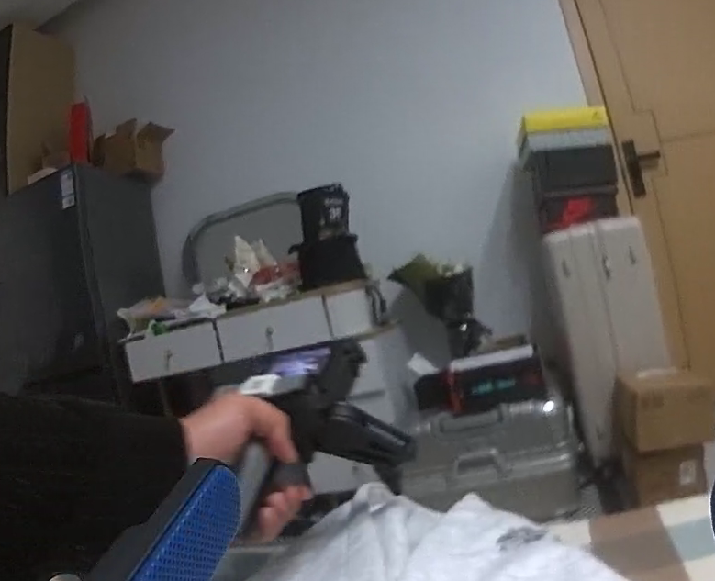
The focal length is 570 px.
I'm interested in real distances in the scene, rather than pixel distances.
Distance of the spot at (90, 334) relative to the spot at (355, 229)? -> About 3.4 feet
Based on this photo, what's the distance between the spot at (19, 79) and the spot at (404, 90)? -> About 5.7 feet
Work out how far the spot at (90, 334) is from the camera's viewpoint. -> About 6.0 feet
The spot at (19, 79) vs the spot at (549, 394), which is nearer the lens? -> The spot at (549, 394)
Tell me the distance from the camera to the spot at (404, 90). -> About 6.6 feet
